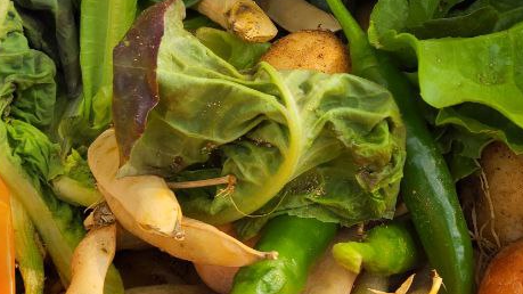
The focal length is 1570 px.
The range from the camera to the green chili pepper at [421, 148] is 50 cm.
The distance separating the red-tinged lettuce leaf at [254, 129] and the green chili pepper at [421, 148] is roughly 6 cm.
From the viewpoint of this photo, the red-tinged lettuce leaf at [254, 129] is 48 cm away.
